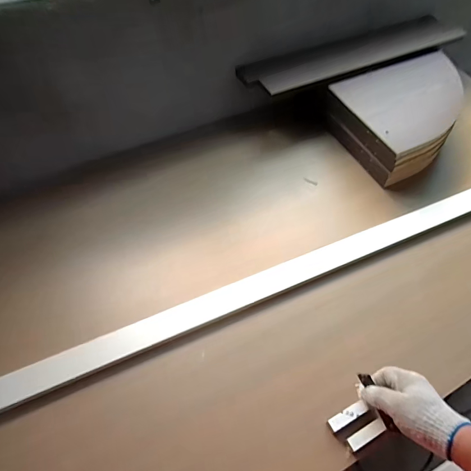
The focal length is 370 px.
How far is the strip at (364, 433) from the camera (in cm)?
57.1
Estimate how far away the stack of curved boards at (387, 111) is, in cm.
91.3
